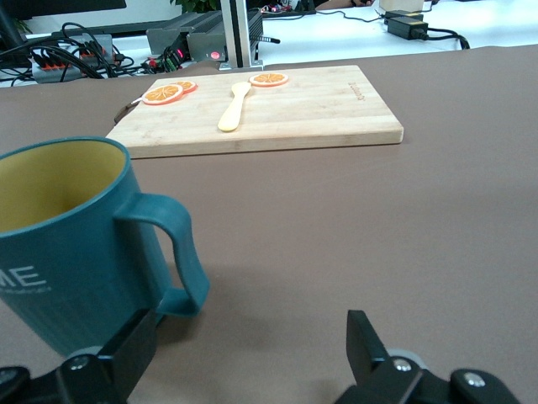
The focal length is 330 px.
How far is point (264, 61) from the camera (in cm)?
66.9
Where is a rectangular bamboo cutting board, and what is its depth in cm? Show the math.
Location: (328, 107)
Opposite edges: (123, 118), (385, 104)
Size in the image = sqrt((385 - 123)^2 + (118 - 104)^2) = 262 px
Physical size ≈ 32.5 cm
Distance from the camera = focal length * physical size / size in the image = 330 * 32.5 / 262 = 40.9 cm
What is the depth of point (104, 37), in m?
0.692
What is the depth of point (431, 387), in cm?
10.1
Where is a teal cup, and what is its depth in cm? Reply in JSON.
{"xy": [82, 264], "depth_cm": 13.9}
